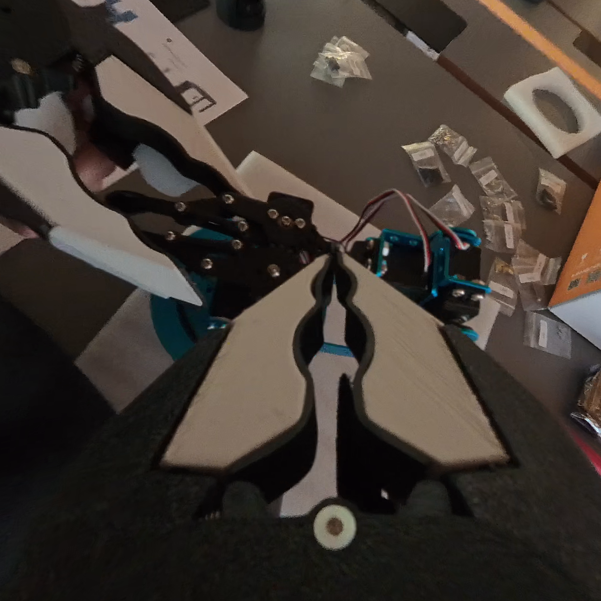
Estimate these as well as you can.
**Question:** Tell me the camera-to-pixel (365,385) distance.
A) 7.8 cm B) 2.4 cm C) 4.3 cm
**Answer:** A) 7.8 cm

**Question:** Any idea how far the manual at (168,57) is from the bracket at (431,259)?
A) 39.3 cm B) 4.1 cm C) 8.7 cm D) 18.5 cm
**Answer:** A) 39.3 cm

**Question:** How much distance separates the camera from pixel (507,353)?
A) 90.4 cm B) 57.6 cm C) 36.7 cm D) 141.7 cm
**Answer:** C) 36.7 cm

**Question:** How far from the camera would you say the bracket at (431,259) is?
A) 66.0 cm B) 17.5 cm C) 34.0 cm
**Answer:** B) 17.5 cm

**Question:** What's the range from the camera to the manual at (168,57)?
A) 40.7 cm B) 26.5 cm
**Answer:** A) 40.7 cm

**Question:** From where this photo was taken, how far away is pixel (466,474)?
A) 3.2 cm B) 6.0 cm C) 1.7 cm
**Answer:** B) 6.0 cm

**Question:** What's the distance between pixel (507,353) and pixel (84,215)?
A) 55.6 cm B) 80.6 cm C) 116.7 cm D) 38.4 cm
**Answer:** D) 38.4 cm

